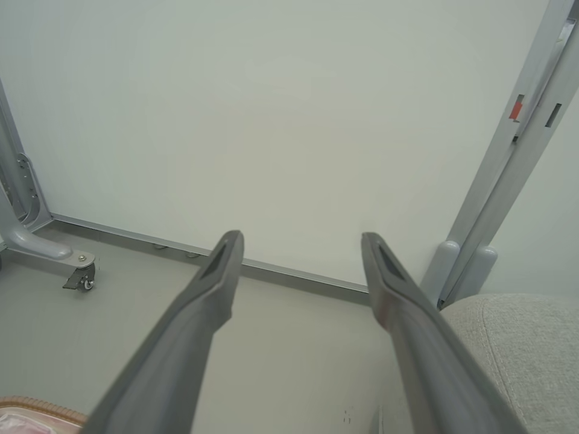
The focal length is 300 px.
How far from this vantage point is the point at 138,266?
0.734 metres

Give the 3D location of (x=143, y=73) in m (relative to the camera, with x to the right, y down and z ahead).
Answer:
(-0.260, -0.255, 0.519)

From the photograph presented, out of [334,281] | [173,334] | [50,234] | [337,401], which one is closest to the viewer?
[173,334]

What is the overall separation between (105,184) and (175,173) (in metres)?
0.190

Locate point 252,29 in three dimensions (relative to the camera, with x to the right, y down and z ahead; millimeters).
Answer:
(-57, -289, 449)

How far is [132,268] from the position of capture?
28.57 inches

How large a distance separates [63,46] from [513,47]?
0.738m

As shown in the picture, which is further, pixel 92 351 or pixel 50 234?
pixel 50 234

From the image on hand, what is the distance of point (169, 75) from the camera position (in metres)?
0.510

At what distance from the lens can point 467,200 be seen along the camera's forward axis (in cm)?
50.7

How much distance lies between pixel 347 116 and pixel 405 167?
134mm

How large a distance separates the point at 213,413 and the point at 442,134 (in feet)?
1.900

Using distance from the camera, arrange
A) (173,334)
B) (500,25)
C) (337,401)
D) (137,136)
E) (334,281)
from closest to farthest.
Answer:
(173,334) < (500,25) < (337,401) < (137,136) < (334,281)

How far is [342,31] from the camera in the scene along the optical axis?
1.394 feet

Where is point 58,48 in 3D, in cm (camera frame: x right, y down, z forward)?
(-42.6, -31.1, 52.6)

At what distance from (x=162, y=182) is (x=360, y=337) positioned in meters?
0.531

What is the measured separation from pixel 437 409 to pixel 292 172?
510 mm

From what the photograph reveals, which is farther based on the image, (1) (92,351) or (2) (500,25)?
(1) (92,351)

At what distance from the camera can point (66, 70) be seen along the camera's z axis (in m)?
0.545

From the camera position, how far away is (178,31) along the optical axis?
0.471m

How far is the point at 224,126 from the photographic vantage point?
536mm

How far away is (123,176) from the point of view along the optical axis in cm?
64.0

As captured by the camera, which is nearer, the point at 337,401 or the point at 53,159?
the point at 337,401
